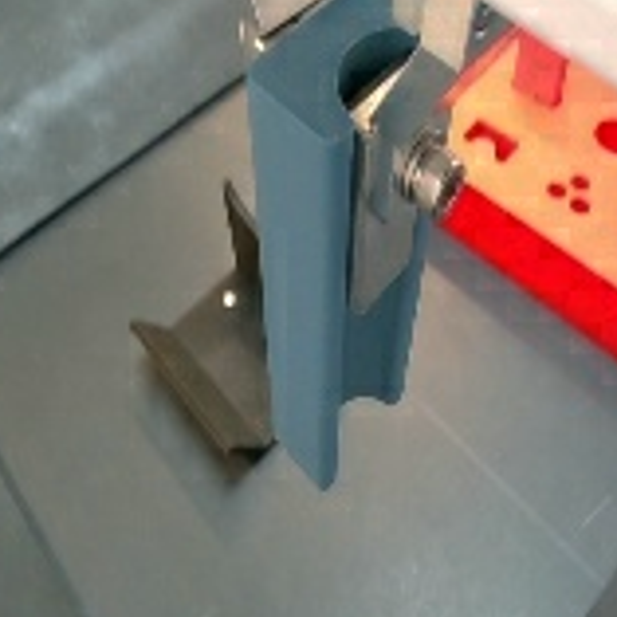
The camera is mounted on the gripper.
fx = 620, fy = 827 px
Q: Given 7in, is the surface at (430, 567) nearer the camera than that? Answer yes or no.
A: No
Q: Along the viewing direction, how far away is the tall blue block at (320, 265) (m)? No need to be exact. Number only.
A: 0.13
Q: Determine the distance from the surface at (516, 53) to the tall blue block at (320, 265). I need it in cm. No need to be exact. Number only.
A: 46
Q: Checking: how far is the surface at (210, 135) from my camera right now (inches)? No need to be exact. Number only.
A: 25
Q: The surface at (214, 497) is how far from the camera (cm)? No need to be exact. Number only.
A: 43
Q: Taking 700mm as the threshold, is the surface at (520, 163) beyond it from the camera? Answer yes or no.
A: No
